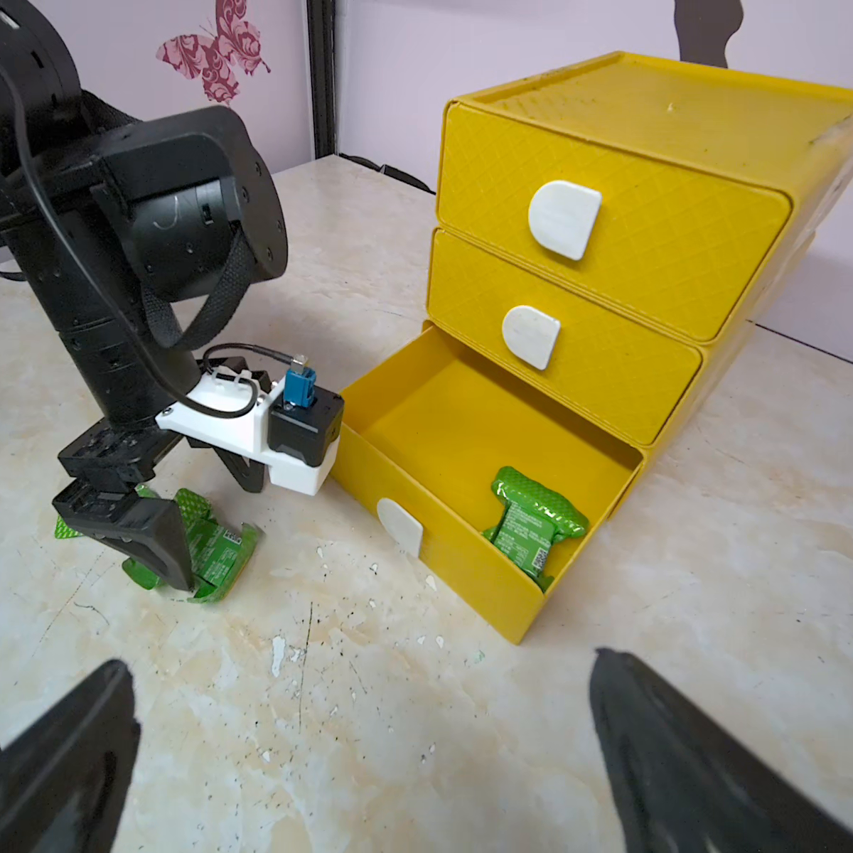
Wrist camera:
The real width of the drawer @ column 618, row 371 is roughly 2.6 in.
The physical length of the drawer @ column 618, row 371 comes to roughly 7.3 in.
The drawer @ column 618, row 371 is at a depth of 11.2 in.
